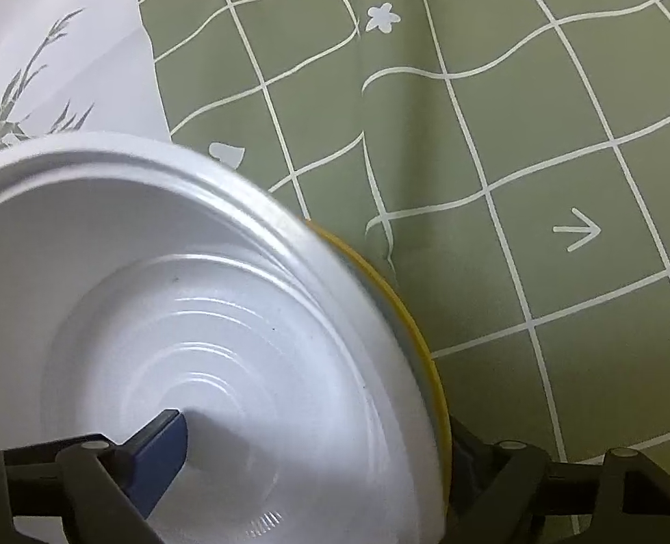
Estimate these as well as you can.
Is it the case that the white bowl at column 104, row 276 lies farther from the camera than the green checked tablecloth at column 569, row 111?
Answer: No.
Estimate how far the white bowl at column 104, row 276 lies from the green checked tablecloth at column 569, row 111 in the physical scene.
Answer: Measured point to point, the green checked tablecloth at column 569, row 111 and the white bowl at column 104, row 276 are 15.7 cm apart.
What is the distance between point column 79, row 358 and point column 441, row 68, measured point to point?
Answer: Point column 79, row 358 and point column 441, row 68 sit about 15.2 cm from each other.
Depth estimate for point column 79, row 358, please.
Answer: By my estimate, point column 79, row 358 is 13.4 cm from the camera.
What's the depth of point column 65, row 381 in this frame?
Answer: The distance from the camera to point column 65, row 381 comes out to 13.3 cm.
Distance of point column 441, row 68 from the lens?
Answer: Measured from the camera, point column 441, row 68 is 16.9 cm away.
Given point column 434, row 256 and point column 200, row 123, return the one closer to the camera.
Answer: Between point column 434, row 256 and point column 200, row 123, the one closer to the camera is point column 434, row 256.
